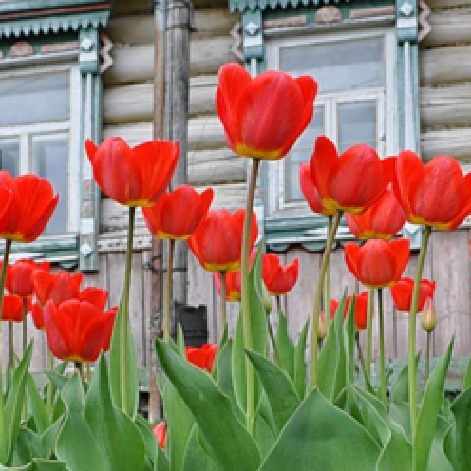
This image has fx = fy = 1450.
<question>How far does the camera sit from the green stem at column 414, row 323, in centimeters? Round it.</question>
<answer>Roughly 104 cm</answer>
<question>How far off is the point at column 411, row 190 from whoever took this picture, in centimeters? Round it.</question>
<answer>Roughly 106 cm</answer>
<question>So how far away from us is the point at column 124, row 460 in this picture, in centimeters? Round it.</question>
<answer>Roughly 103 cm</answer>
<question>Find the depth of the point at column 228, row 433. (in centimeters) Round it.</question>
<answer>Roughly 101 cm</answer>
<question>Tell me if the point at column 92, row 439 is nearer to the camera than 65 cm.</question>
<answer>No</answer>
